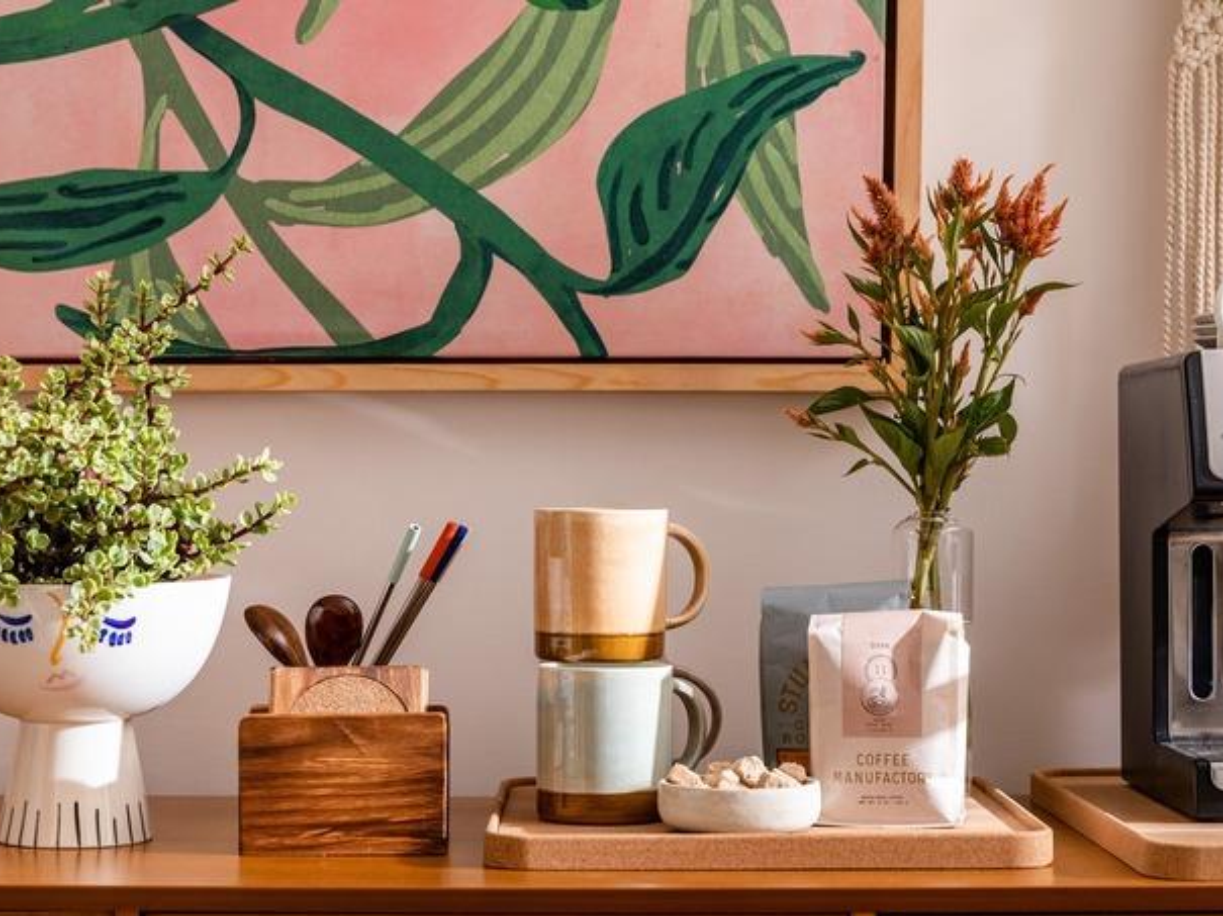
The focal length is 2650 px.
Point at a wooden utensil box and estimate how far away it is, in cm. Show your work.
Location: (344, 783)
Opposite edges: (239, 787), (447, 781)
Apparent size = √((447 − 239)² + (787 − 781)²) = 208 px
True size ≈ 13.6 cm
Distance = focal length × true size ÷ apparent size = 2650 × 13.6 ÷ 208 = 173.3 cm
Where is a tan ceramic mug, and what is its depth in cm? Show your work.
Location: (607, 583)
Opposite edges: (534, 613), (702, 546)
Apparent size = √((702 − 534)² + (613 − 546)²) = 181 px
True size ≈ 12.0 cm
Distance = focal length × true size ÷ apparent size = 2650 × 12.0 ÷ 181 = 175.7 cm
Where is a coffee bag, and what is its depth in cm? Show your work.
Location: (888, 716)
Opposite edges: (882, 611), (896, 823)
Apparent size = √((896 − 882)² + (823 − 611)²) = 212 px
True size ≈ 13.8 cm
Distance = focal length × true size ÷ apparent size = 2650 × 13.8 ÷ 212 = 172.5 cm
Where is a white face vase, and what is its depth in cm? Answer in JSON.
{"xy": [59, 666], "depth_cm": 172.7}
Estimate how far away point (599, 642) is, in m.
1.753
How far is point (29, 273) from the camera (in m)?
2.003
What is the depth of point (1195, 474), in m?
1.718
